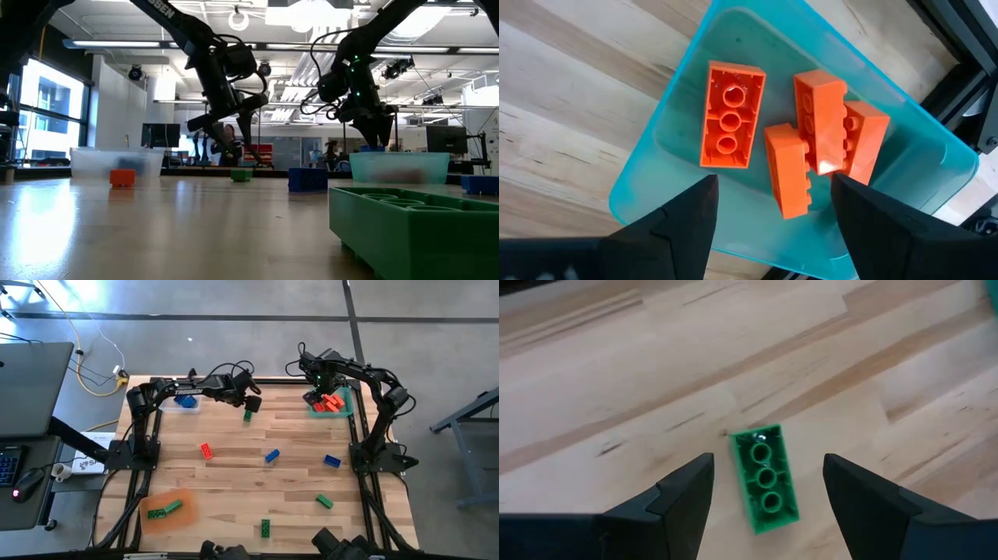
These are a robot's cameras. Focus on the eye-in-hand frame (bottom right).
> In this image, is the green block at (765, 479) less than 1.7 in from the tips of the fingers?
no
